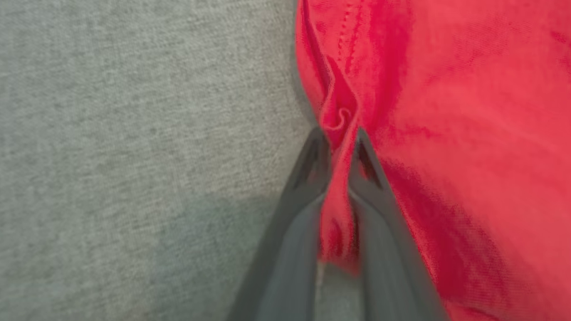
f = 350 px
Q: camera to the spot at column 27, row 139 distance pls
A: 9.3 centimetres.
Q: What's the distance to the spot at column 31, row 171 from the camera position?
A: 9.2 centimetres.
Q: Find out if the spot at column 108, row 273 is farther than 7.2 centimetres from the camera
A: Yes.
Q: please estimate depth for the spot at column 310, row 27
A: 10.0 centimetres.
